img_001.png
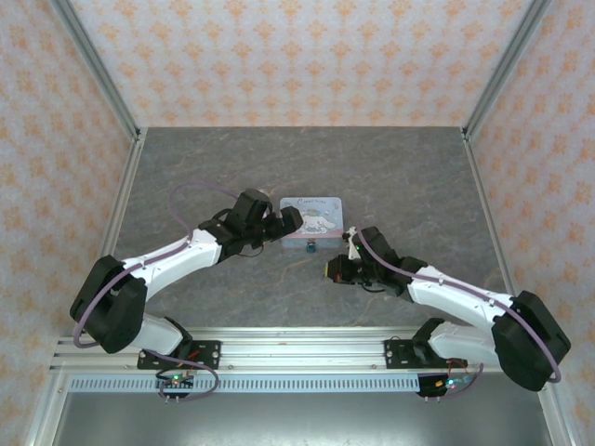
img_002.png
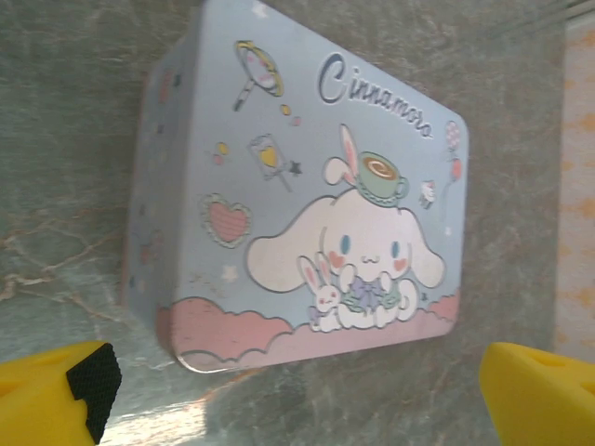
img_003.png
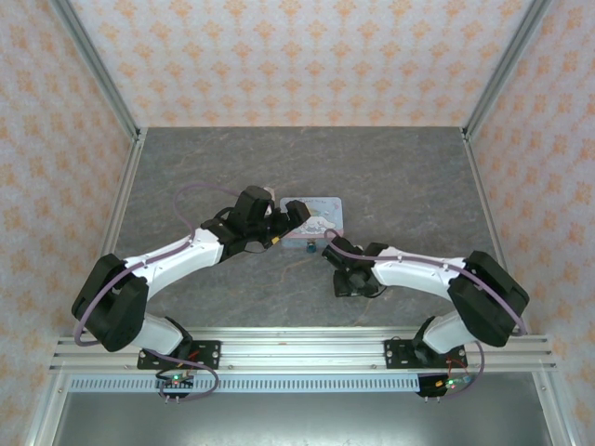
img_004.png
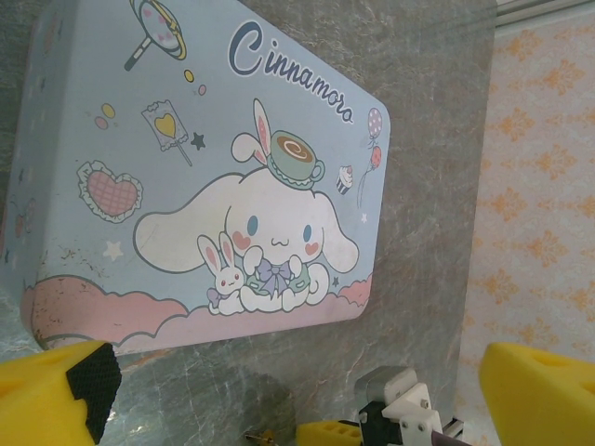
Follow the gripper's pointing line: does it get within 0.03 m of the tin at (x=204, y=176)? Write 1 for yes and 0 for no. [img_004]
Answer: 0
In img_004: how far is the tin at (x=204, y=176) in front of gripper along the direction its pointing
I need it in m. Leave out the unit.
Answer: 0.055
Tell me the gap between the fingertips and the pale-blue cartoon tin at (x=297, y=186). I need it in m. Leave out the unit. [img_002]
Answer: 0.066
